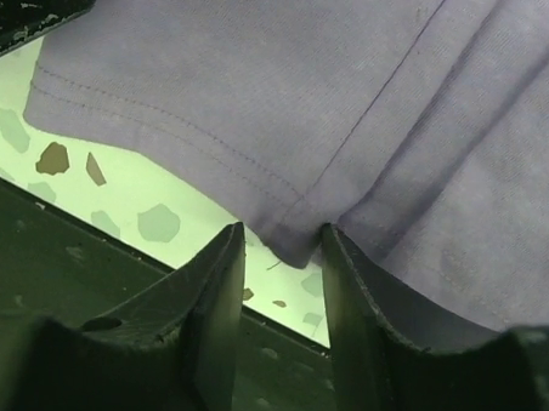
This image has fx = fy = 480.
How far across, left or right, is the lavender cloth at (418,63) from the jaws (mm)? Return JSON. Positive means right.
Answer:
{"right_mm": 36}
Along the approach direction, how far is the lavender cloth past the fingertips (mm)? Return JSON.
Answer:
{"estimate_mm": 23}
